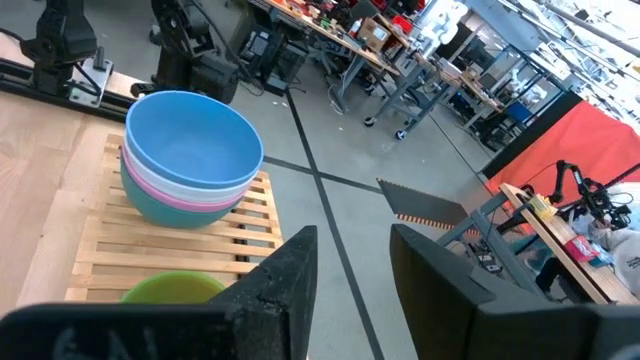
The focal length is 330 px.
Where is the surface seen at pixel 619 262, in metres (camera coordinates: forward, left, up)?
(2.199, -2.042, -0.548)

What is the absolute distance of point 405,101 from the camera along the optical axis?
4.791 metres

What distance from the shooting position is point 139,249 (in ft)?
1.210

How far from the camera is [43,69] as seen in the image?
0.590m

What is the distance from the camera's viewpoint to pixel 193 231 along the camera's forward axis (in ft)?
1.397

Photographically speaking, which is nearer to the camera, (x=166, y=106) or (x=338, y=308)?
(x=166, y=106)

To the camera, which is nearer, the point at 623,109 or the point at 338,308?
the point at 338,308

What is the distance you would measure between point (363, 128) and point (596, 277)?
257.3 centimetres

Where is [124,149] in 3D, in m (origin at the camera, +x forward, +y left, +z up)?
(0.335, 0.206, 0.035)

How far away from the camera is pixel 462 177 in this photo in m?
4.710

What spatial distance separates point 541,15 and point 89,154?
264.71 inches

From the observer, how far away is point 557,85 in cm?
524.7

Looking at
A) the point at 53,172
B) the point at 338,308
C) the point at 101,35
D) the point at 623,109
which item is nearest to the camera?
the point at 53,172

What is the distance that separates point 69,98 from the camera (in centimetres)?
64.5

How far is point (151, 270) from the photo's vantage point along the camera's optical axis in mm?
361

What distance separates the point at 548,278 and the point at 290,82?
278.8 cm

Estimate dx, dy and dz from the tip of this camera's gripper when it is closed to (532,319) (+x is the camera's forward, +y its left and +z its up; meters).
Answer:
(-0.065, -0.019, 0.000)

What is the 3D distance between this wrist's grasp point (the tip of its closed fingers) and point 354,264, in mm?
2122

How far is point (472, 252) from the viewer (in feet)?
8.727

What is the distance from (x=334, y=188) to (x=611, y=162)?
3.383 meters

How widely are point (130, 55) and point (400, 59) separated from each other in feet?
8.867

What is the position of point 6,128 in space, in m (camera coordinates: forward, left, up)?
(0.553, 0.544, 0.093)

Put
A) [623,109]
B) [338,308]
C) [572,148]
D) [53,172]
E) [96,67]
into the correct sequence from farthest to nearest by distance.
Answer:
[623,109]
[572,148]
[338,308]
[96,67]
[53,172]

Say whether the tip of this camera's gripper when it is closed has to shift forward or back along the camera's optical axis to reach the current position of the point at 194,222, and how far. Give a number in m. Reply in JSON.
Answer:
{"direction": "forward", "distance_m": 0.254}

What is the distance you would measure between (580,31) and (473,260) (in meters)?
4.740

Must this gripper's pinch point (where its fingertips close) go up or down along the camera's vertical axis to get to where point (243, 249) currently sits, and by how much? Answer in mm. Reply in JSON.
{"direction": "down", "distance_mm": 74}

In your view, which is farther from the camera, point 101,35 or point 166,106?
point 101,35
